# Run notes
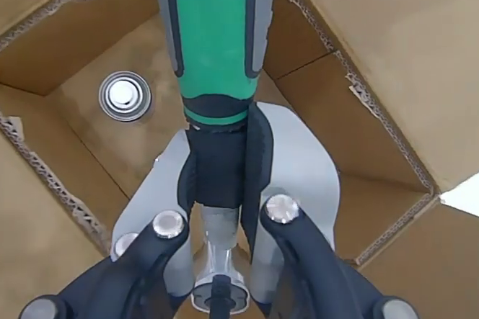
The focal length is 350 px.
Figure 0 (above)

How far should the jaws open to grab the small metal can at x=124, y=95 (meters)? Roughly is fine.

Roughly 0.04 metres

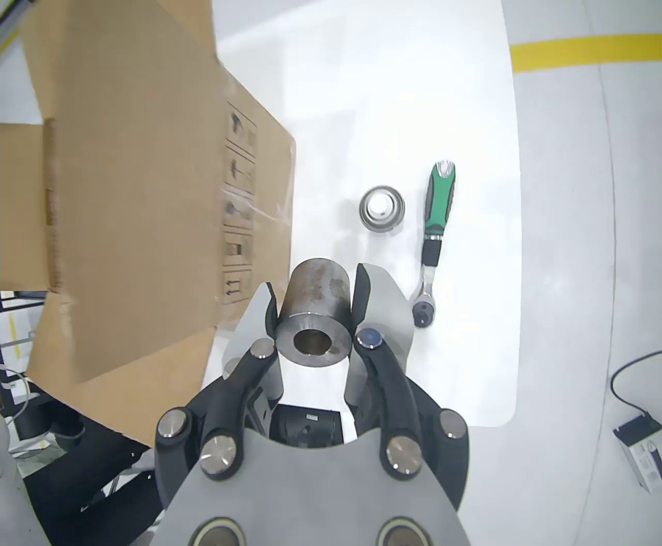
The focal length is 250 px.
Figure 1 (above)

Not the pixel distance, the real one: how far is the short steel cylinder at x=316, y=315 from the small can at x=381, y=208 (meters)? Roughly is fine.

Roughly 0.16 metres

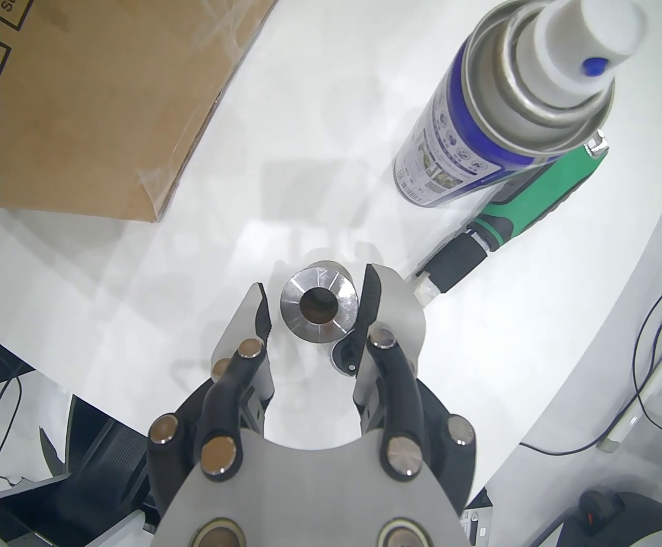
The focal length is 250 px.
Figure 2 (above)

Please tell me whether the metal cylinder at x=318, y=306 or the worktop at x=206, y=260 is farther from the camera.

The worktop

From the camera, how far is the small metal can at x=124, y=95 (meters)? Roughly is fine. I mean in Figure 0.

Roughly 0.29 metres

